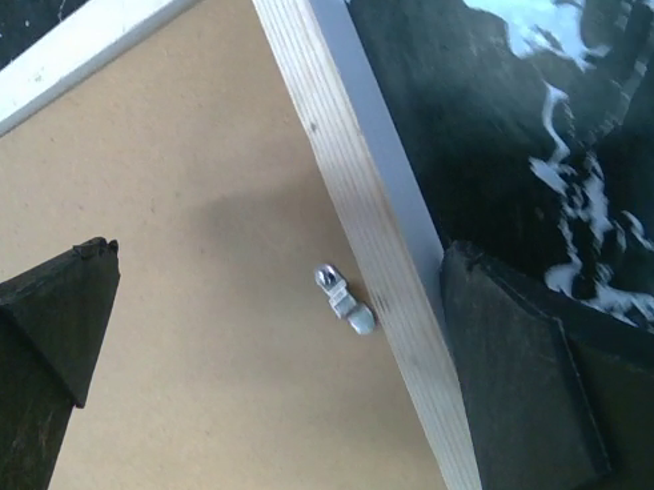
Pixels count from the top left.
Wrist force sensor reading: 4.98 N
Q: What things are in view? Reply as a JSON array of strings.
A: ["small shiny metal piece", "tan board", "wooden strip", "white strip", "dark surface with white markings", "two dark gripper fingers"]
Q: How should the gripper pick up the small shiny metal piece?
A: Close the fingers gently across its narrow middle, keeping clear of the wooden edge beside it.
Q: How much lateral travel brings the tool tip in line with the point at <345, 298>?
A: 19mm right.
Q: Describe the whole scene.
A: A small shiny metal piece lies on a flat tan surface next to a light wooden strip. Two dark gripper fingers reach in from the left and right edges. Beyond the wooden strip is a dark surface with irregular white markings.
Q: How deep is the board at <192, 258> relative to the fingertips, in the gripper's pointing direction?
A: Approx. 22mm.
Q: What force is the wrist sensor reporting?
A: The wrist sensor is reporting 4.98 N.
